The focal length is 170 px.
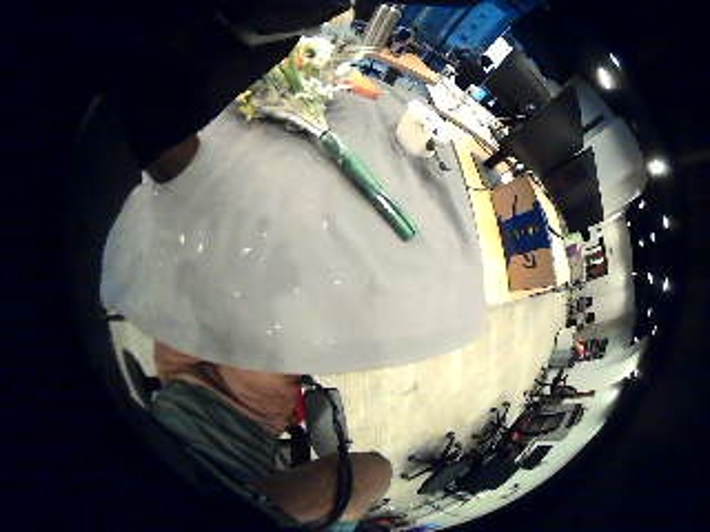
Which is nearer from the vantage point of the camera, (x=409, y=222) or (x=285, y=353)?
(x=285, y=353)

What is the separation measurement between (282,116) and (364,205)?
20.7cm

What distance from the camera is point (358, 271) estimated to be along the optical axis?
21.6 cm

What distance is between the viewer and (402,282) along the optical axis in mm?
237

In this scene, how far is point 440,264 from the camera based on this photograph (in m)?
0.278

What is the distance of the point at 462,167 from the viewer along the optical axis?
445mm

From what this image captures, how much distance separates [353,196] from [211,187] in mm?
196

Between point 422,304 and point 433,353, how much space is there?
8.3 centimetres

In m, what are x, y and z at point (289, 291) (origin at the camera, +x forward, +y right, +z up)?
(0.177, -0.076, -0.054)

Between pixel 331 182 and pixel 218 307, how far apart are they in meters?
0.212

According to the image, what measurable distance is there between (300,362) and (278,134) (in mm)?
325

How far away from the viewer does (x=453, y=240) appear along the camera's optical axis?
12.10 inches

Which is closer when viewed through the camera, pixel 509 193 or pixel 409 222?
pixel 409 222

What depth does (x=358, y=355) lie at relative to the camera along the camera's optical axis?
18.8 cm

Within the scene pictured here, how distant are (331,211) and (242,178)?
0.417ft

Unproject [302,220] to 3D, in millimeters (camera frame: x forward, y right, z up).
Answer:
(205, -69, 27)

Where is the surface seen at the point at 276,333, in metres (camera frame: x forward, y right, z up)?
(0.165, -0.091, -0.102)

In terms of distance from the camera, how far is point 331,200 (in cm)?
23.1

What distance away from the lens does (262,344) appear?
6.13 inches

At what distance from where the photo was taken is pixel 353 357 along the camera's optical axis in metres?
0.187

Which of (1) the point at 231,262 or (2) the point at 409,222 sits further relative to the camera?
(2) the point at 409,222

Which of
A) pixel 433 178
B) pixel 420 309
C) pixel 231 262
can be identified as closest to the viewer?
pixel 231 262

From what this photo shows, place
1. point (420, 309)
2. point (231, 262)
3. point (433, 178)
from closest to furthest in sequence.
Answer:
point (231, 262) < point (420, 309) < point (433, 178)
